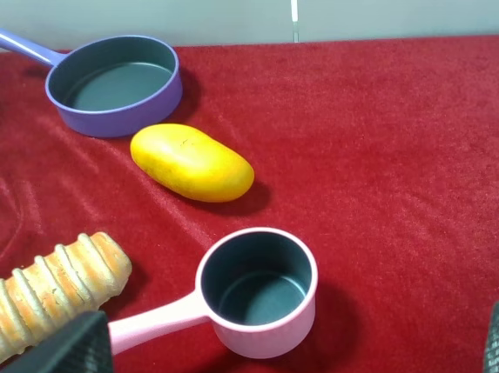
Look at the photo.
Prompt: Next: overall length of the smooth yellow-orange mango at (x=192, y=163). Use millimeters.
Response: Around 114 millimeters

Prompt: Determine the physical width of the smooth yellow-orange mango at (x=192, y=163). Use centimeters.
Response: Around 6.0 centimeters

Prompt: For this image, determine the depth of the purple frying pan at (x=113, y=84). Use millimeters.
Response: Around 620 millimeters

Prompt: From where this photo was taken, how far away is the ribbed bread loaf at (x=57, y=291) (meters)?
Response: Around 0.404 meters

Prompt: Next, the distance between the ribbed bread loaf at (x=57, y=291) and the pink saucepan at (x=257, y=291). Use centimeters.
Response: Around 15.2 centimeters

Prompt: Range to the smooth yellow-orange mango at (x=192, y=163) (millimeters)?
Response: Around 462 millimeters

